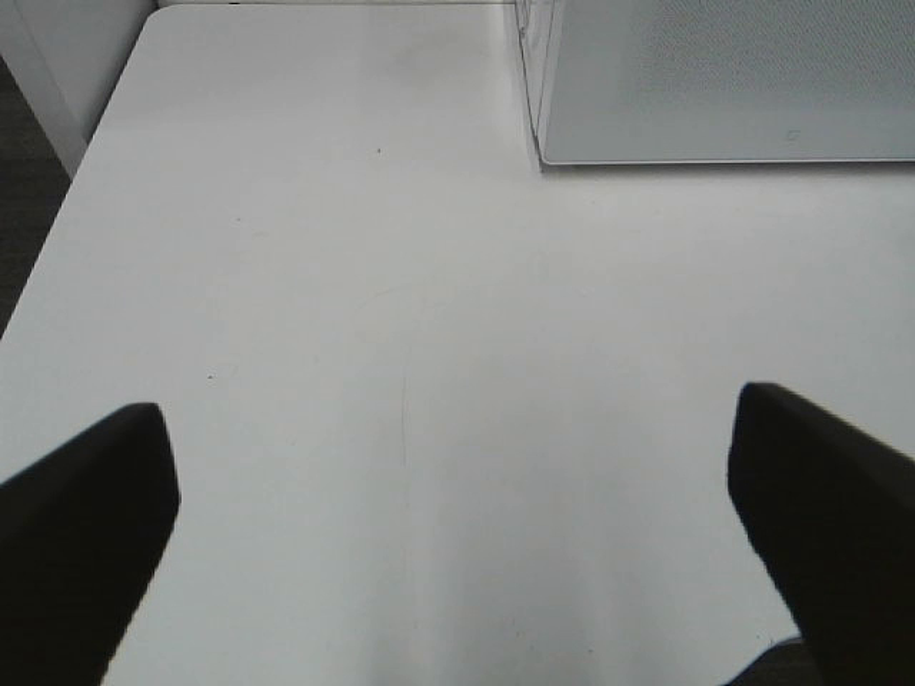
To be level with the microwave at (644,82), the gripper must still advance 0.402 metres.
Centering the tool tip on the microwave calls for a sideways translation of 0.134 metres right.
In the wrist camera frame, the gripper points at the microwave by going up.
